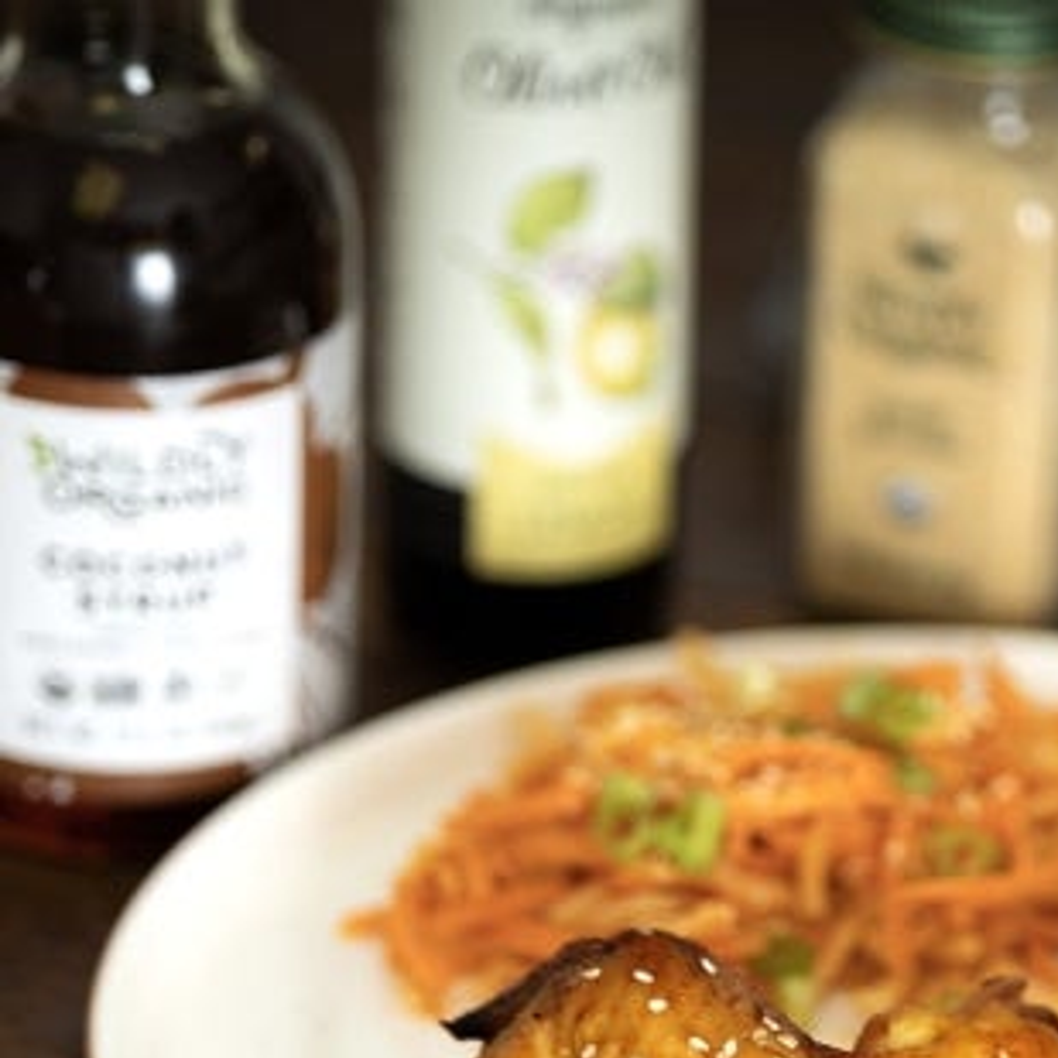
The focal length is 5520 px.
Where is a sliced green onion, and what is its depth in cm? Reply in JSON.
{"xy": [659, 823], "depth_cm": 90.5}
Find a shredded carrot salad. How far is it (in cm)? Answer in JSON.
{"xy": [809, 840], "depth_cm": 90.6}
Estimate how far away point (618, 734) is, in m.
0.919
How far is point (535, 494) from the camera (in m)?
0.986
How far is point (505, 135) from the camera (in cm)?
95.5
